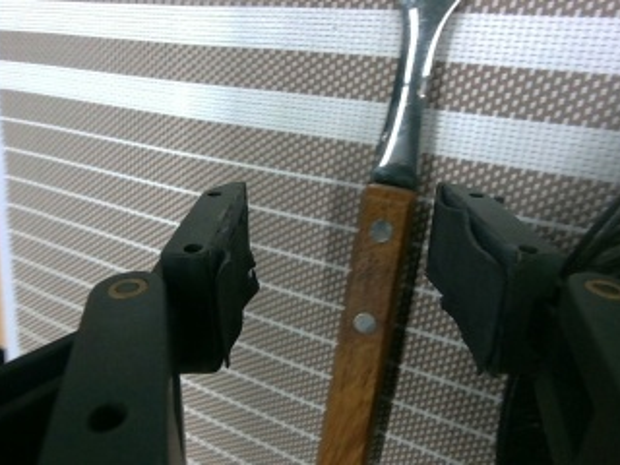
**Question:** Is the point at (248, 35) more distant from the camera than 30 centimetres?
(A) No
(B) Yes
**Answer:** A

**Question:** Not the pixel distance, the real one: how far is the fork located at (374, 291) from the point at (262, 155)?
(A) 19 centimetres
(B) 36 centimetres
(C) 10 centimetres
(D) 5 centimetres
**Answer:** D

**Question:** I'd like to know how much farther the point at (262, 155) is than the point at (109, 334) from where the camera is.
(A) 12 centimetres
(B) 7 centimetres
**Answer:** B

